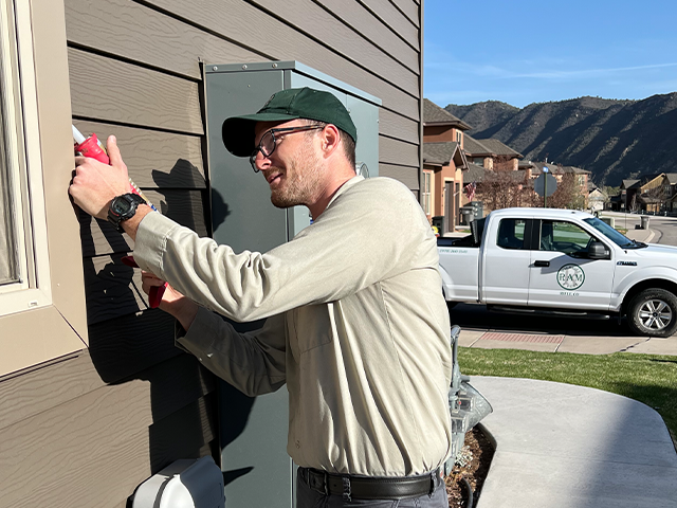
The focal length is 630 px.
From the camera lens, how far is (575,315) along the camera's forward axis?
9613mm

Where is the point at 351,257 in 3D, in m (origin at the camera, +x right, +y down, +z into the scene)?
(0.04, 0.01, 1.70)

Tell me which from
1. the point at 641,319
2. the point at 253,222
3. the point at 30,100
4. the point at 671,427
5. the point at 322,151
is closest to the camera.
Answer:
the point at 30,100

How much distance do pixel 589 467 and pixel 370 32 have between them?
3856 millimetres

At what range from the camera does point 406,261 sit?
6.04ft

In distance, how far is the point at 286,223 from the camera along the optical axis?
2720 mm

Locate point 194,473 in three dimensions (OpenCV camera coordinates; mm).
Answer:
(-560, 851, 2423)

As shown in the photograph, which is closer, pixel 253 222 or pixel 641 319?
pixel 253 222

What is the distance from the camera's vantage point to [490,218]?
1012 centimetres

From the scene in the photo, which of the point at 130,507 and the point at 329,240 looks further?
the point at 130,507

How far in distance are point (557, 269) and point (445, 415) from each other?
820 centimetres

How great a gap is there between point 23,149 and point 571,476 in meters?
3.86

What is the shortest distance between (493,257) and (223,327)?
8.26m

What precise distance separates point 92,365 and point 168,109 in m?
1.04

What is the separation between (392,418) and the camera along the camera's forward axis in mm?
1826

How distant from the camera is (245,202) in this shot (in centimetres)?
277

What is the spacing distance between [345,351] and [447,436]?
468 millimetres

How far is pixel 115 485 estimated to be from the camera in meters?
2.20

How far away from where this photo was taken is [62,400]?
193 centimetres

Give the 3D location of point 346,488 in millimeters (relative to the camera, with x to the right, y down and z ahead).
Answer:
(24, 701, 1872)

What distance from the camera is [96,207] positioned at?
1.75 m

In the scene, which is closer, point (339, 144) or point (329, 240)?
point (329, 240)

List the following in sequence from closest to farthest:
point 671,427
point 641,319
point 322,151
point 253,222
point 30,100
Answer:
point 30,100 < point 322,151 < point 253,222 < point 671,427 < point 641,319
